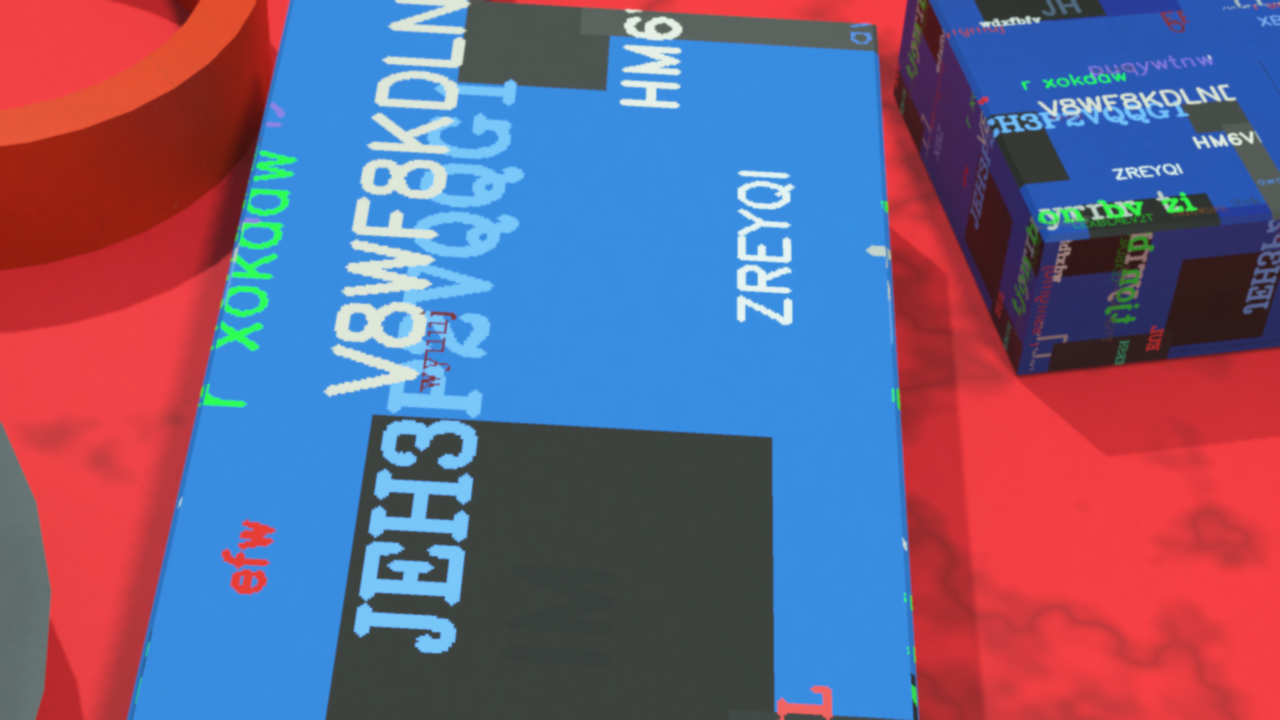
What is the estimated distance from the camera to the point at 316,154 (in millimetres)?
356

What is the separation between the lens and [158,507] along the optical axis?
354 millimetres

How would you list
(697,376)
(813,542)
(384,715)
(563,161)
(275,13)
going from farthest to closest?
(275,13) > (563,161) > (697,376) > (813,542) > (384,715)

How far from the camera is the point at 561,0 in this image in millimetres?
446

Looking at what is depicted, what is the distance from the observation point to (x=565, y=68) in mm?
374

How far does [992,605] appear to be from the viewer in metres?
0.35

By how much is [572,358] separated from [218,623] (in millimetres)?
62

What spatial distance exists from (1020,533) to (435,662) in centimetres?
10.3

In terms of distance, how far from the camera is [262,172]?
35.3cm

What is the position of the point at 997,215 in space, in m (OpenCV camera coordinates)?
(0.054, -0.022, 0.382)

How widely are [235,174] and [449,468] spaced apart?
11.1 cm

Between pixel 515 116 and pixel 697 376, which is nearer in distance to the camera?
pixel 697 376

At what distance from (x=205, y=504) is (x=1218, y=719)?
0.14 meters

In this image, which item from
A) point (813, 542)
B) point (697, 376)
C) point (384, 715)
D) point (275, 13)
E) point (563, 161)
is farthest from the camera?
point (275, 13)

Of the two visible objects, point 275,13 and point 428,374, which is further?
point 275,13

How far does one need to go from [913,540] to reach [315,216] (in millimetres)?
95

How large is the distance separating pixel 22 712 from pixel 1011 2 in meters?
0.20

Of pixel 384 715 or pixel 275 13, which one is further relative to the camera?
pixel 275 13

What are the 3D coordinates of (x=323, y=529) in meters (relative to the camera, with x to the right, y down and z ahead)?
(-0.038, 0.021, 0.305)

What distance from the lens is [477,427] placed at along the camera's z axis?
1.046 feet

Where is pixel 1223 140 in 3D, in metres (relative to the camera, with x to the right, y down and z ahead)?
(0.088, -0.033, 0.380)

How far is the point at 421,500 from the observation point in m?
0.31

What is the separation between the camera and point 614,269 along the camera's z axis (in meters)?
0.34
